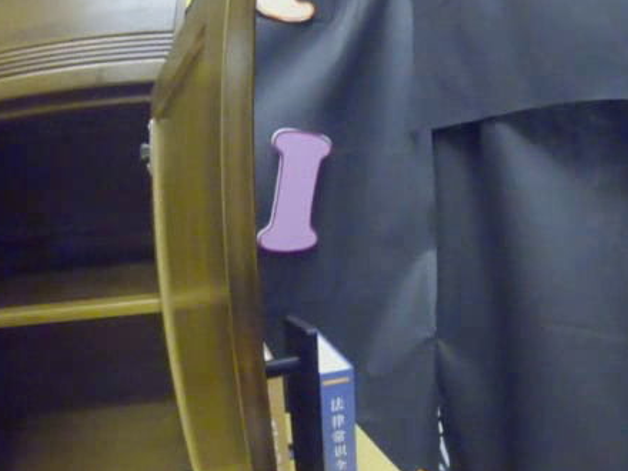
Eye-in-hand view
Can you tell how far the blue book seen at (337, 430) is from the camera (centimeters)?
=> About 47.3cm from the camera.
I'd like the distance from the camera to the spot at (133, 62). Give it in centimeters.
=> Looks like 37.8cm.
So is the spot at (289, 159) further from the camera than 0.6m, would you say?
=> Yes.
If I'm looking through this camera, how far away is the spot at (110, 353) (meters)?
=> It's roughly 0.718m from the lens.
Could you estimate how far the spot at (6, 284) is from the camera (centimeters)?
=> About 50.5cm.
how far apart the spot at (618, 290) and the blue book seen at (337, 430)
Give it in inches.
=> That's roughly 18.4in.
